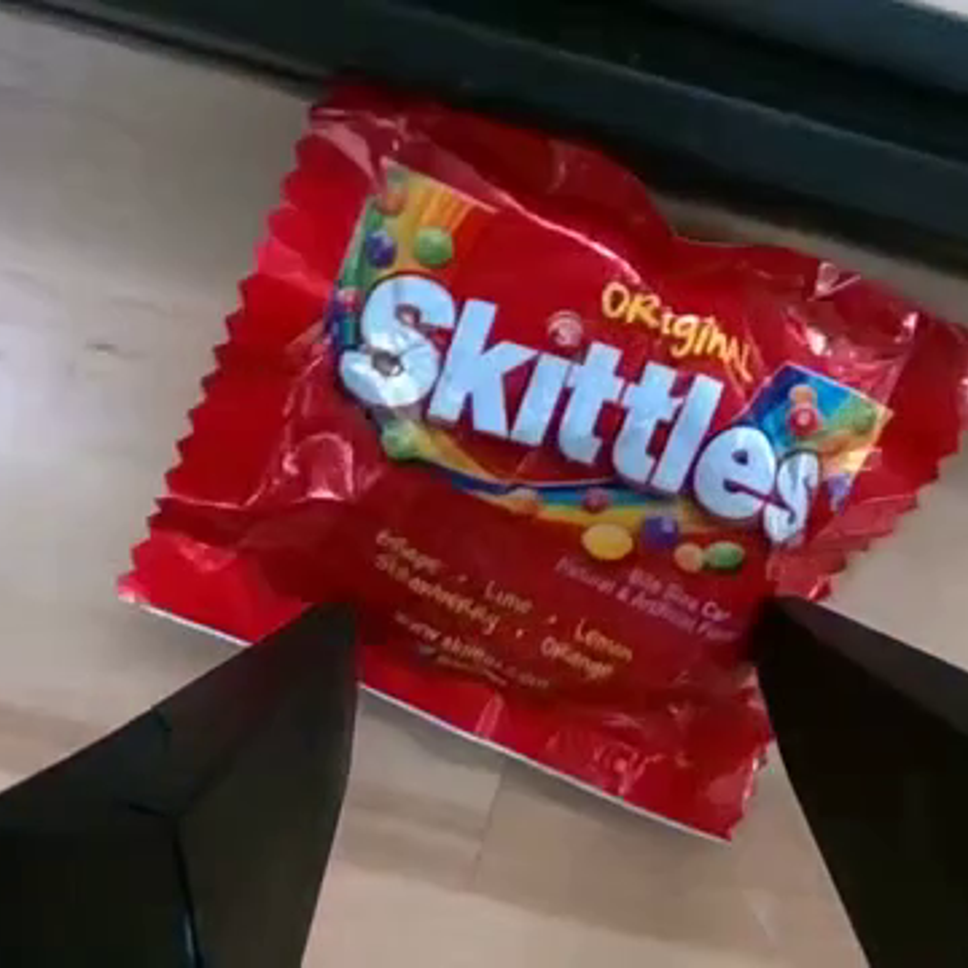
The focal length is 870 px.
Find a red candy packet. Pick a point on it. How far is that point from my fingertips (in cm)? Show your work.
Where the fingertips would meet: pixel (574, 632), depth ~ 10.9 cm
Red candy packet: pixel (571, 426), depth ~ 9.5 cm
Ahead = object depth - fingertip depth = 9.5 - 10.9 = -1.4 cm
Right of the fingertips ~ -0.2 cm
Down from the fingertips ~ -2.5 cm
Straight-line distance = sqrt(ahead**2 + right**2 + down**2) = sqrt((-1.4)**2 + (-0.2)**2 + (-2.5)**2) = 2.9 cm
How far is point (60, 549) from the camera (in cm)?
11.3
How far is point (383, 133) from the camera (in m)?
0.095
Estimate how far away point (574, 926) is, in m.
0.122
